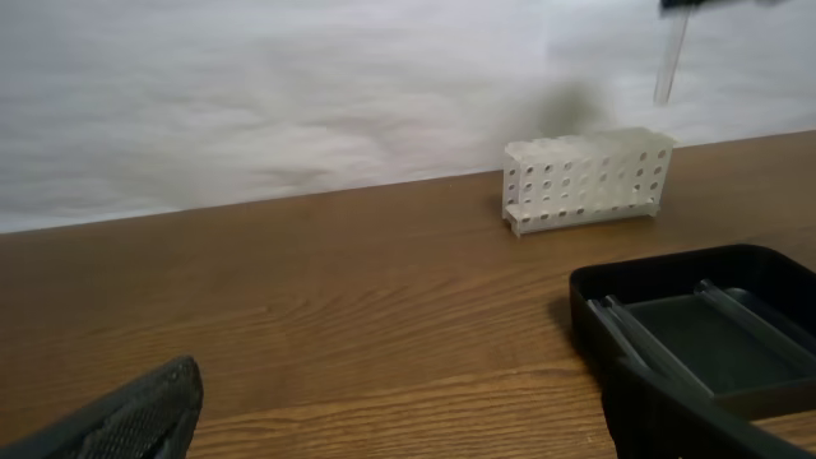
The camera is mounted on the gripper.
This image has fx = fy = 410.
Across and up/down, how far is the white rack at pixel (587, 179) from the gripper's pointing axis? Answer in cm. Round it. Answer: You'd move 20cm to the right and 8cm down.
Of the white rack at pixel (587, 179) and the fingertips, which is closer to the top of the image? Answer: The white rack at pixel (587, 179) is closer to the top edge than the fingertips.
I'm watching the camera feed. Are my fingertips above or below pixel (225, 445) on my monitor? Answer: The fingertips appear above pixel (225, 445) in the photo.
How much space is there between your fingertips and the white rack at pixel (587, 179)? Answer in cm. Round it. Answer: It measures 43cm.
